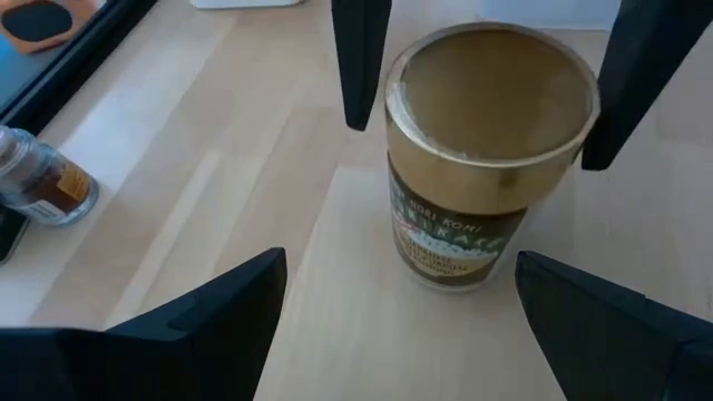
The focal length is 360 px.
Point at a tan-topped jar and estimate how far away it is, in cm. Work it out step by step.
Position in the image: (494, 94)
Opposite edges: (386, 86), (543, 196)
Apparent size = sqrt((543 - 386)^2 + (196 - 86)^2) = 192 px
Physical size ≈ 5.4 cm
Distance = focal length * physical size / apparent size = 360 * 5.4 / 192 = 10.1 cm
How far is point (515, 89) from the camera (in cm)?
10.2
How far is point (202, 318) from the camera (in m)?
0.063
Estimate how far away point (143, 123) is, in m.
0.268
